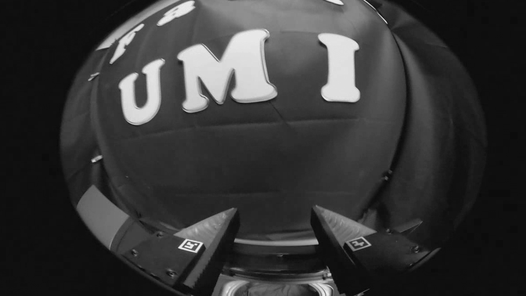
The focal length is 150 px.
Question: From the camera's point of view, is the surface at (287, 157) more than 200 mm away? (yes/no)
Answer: Yes.

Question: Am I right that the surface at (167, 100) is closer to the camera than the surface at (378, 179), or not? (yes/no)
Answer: Yes.

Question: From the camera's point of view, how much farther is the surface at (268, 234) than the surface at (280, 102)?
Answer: 339 mm.

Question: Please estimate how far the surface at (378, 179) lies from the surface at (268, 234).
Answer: 770 mm.

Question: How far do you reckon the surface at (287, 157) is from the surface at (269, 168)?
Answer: 85 mm.

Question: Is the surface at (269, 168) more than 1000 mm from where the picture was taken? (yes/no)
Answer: No.

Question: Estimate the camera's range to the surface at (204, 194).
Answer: 650 mm.

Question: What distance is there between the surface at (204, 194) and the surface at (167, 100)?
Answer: 515 mm.

